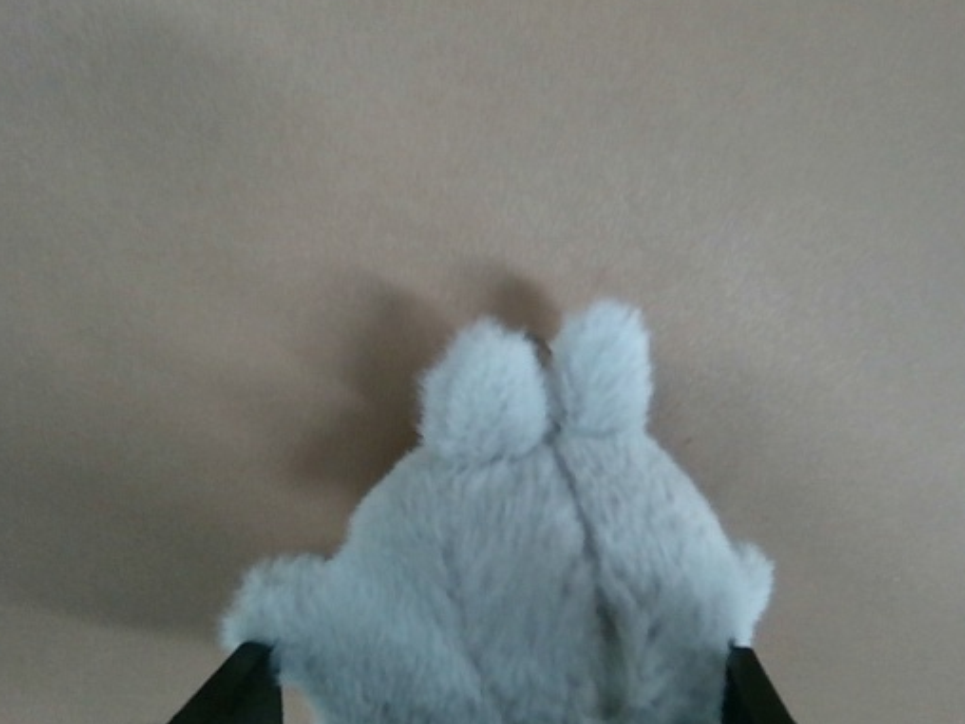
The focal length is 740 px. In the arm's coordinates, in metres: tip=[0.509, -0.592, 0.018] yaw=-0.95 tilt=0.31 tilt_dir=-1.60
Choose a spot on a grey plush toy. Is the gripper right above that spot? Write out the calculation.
Grey plush toy: at (506, 652)
Spot straight below the gripper: (497, 687)
Offset right in the image ≈ -0.003 m
Offset up in the image ≈ 0.028 m
Image right, in the arm's axes = (cos(yaw), sin(yaw)) = (cos(-0.95), sin(-0.95)) = (0.582, -0.813)
Image up, in the arm's axes = (-sin(yaw), cos(yaw)) = (0.813, 0.582)
Move = offset right × image right + offset up × image up = -0.003 × (0.582, -0.813) + 0.028 × (0.813, 0.582) = (0.021, 0.019) m
New position = tip + move = (0.509, -0.592) + (0.021, 0.019) = (0.530, -0.573) m
Length of the move = √(0.021² + 0.019²) = 0.028 m
Lined up (within 0.02 m)? 0.028 ≥ 0.02, so no
